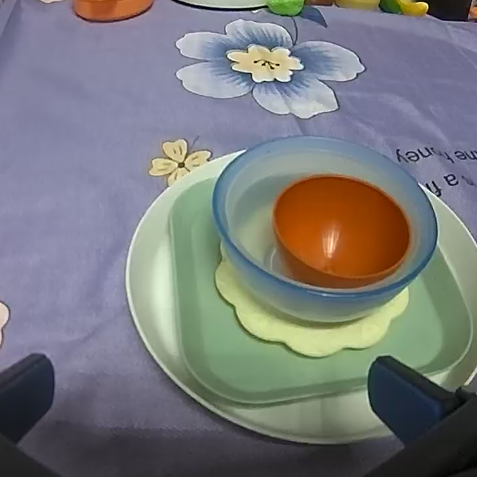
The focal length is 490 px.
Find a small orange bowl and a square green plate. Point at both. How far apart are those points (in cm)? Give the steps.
Small orange bowl: at (340, 232), depth ≈ 24.0 cm
Square green plate: at (204, 345), depth ≈ 22.2 cm
Offset across the image ≈ 8.5 cm
Depth offset = 24.0 - 22.2 = 1.8 cm
Straight-line distance = √(offset across the image² + depth offset²) = √(8.5² + 1.8²) = 8.7 cm
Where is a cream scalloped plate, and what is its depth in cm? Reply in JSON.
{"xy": [310, 335], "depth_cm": 21.5}
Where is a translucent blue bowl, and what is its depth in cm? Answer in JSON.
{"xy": [244, 186], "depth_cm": 23.4}
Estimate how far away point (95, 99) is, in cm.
36.8
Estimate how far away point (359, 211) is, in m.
0.24
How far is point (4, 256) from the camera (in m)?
0.27
